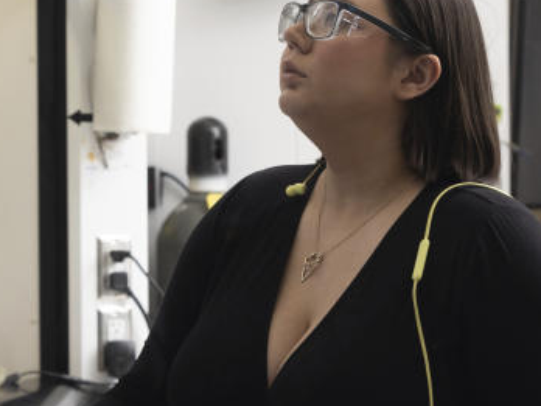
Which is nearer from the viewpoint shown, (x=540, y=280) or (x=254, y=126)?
(x=540, y=280)

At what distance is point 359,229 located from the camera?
5.62ft

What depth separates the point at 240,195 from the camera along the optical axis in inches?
72.6

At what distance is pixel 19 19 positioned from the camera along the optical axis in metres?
3.27

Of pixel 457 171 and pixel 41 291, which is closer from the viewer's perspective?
pixel 457 171

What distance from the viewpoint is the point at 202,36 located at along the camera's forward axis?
13.0 ft

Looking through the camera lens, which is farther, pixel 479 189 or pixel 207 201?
pixel 207 201

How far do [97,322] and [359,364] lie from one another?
1799 mm

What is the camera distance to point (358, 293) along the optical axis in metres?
1.62

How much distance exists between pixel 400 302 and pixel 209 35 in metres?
2.47

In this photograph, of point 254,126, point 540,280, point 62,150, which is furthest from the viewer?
point 254,126

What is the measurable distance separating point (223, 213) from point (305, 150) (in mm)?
2113

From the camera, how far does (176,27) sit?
13.1ft

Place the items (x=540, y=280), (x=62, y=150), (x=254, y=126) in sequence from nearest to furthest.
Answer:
(x=540, y=280), (x=62, y=150), (x=254, y=126)

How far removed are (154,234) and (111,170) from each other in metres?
0.67

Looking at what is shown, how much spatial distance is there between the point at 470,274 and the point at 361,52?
30 centimetres

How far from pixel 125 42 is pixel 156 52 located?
0.08 meters

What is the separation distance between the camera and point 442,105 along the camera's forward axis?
172 cm

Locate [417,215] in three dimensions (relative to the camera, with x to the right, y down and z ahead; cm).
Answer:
(16, 1, 164)

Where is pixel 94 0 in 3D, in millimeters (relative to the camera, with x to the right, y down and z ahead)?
(-372, -426, 3202)

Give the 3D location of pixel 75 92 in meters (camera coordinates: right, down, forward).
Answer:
(-0.41, -0.23, 3.21)

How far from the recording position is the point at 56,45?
3.21 metres

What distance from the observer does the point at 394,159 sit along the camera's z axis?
174 cm
